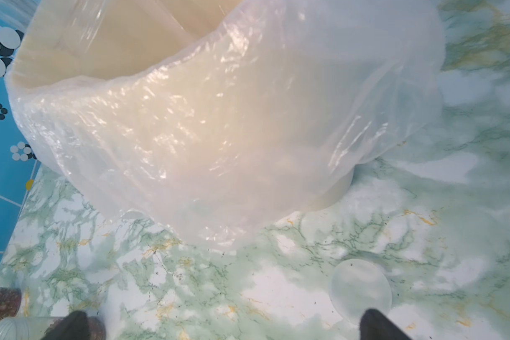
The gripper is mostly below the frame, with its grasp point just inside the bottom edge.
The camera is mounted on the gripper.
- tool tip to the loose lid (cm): 23.6
